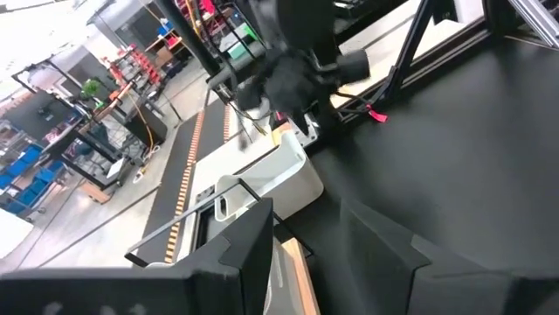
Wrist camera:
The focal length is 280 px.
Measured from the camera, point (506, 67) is 19.3in away.
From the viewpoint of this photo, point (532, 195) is 13.4in away.
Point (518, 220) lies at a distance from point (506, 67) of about 11.9in.
